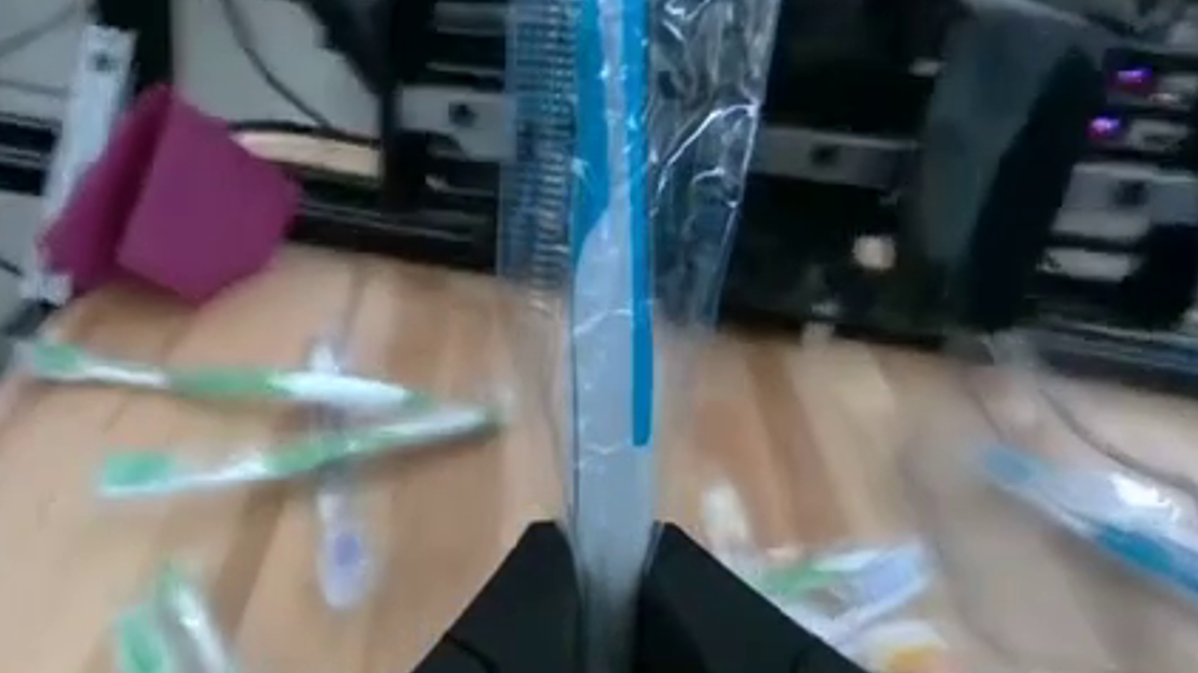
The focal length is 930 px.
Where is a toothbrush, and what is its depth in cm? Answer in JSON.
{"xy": [52, 359], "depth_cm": 42.0}
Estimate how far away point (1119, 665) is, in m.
0.387
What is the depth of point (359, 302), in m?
0.518
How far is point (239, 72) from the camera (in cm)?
59.9
